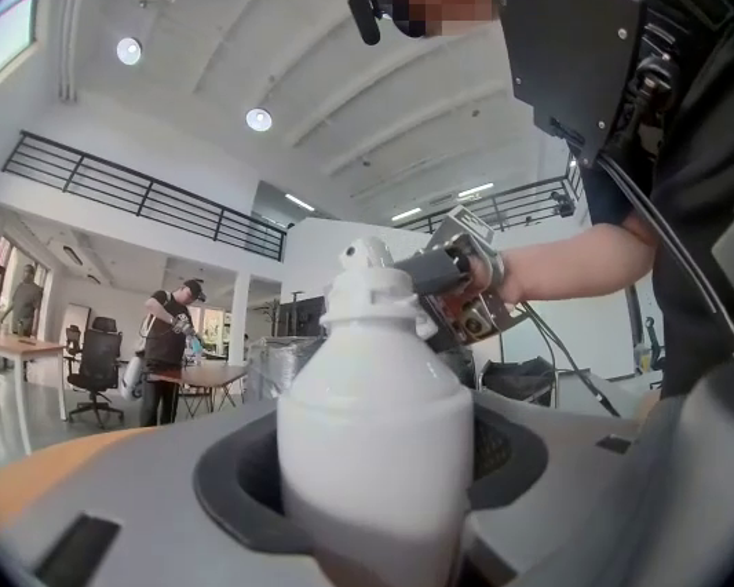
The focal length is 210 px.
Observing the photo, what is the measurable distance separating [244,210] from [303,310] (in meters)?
3.36

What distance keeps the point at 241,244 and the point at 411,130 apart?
560.9 cm

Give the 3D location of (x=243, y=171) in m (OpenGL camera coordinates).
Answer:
(-3.395, 3.288, -4.671)

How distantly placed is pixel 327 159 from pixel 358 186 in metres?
1.64

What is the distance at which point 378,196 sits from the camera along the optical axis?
7760mm

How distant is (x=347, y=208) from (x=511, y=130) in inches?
240.75

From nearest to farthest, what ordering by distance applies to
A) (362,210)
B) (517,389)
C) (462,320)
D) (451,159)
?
(462,320) → (517,389) → (451,159) → (362,210)

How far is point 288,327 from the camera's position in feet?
12.04

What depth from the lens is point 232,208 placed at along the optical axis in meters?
4.45

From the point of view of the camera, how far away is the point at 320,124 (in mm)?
4831

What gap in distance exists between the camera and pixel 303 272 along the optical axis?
4.55 meters

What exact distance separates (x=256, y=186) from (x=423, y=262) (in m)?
6.51

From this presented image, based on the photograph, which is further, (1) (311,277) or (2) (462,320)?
(1) (311,277)

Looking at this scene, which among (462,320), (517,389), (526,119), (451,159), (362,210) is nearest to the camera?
(462,320)

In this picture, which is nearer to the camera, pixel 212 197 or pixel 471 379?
pixel 471 379

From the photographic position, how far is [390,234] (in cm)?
336.0

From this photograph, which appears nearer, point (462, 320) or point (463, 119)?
point (462, 320)

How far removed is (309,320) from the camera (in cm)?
353.6

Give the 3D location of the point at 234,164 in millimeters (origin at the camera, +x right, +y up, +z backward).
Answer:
(-3566, 3416, -4470)

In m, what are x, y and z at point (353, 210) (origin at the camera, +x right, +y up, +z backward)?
(-0.551, 3.284, -7.801)

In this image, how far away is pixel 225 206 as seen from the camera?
14.143 feet

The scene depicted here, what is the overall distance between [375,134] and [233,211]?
4483 millimetres

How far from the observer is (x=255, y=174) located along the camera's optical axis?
496.0 centimetres
